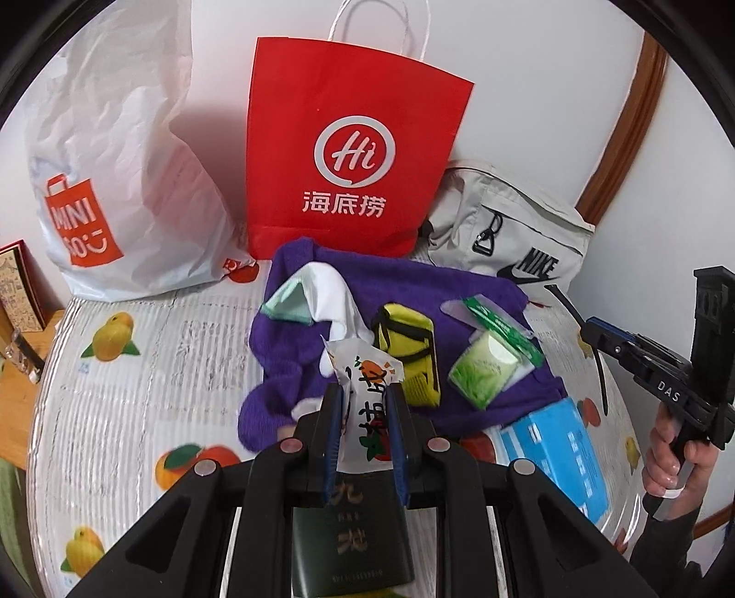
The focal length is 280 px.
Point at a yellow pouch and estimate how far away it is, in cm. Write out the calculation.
Position in the image: (409, 350)
Edge pixels: (400, 304), (412, 405)
Size in the image = √((412 − 400)² + (405 − 304)²) = 102 px
True size ≈ 10.2 cm
Distance = focal length × true size / size in the image = 280 × 10.2 / 102 = 28.0 cm
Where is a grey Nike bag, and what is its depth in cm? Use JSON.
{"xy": [509, 229], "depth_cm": 34.6}
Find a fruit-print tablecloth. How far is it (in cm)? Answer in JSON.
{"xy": [137, 368], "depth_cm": 21.3}
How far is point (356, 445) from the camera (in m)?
0.113
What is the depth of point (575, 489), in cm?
17.7
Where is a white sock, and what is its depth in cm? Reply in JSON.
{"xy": [334, 295], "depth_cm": 25.5}
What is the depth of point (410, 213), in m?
0.333
